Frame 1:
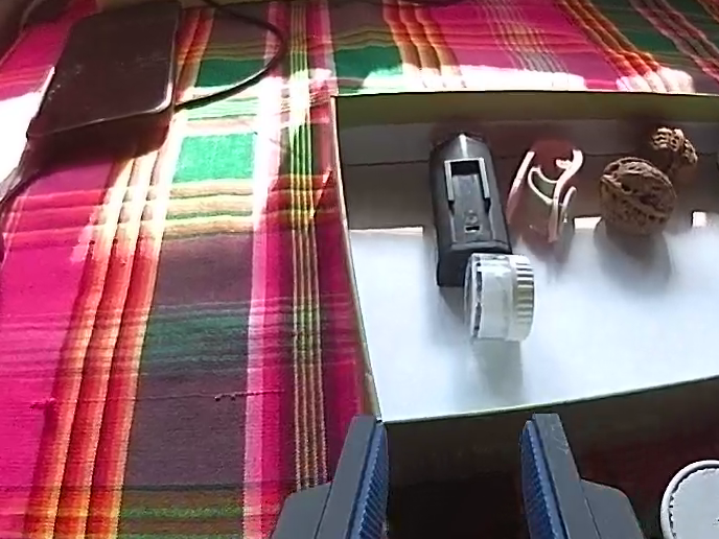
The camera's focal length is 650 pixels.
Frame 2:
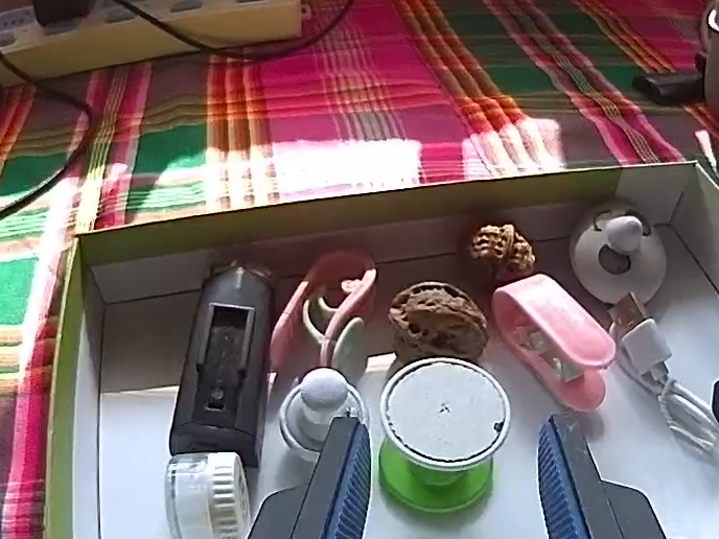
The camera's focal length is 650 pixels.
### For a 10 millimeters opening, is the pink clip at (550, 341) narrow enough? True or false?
False

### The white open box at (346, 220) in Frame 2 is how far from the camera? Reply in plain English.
That's 221 millimeters.

